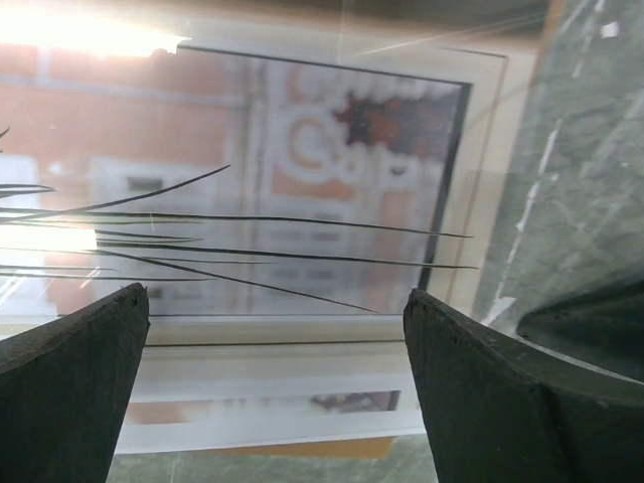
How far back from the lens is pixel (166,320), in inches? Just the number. 7
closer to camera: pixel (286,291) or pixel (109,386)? pixel (109,386)
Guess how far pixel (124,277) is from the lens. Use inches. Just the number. 6
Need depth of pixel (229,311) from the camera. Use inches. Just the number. 7
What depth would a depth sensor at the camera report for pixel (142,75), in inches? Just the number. 5
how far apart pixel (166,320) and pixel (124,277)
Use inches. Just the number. 1
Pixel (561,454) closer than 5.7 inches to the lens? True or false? true
